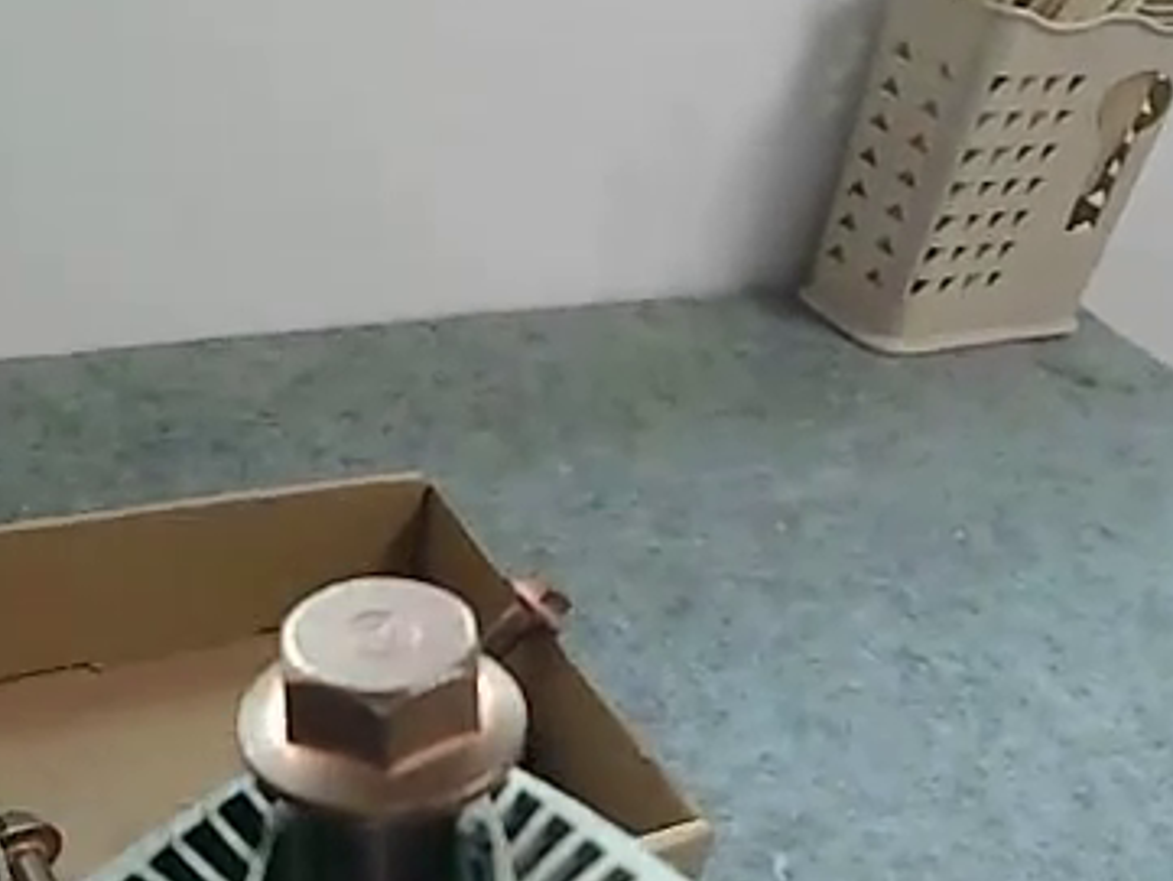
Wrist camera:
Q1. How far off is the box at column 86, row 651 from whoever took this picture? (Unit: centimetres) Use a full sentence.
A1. The box at column 86, row 651 sits 40.1 centimetres from the camera.

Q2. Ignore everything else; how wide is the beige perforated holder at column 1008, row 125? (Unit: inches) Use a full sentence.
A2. For the beige perforated holder at column 1008, row 125, the width is 4.9 inches.

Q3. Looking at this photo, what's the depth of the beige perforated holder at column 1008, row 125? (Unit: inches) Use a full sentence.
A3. The camera is separated from the beige perforated holder at column 1008, row 125 by 23.1 inches.

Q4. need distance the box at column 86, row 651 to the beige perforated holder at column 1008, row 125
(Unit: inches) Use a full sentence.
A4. The Euclidean distance from the box at column 86, row 651 to the beige perforated holder at column 1008, row 125 measures 16.7 inches.

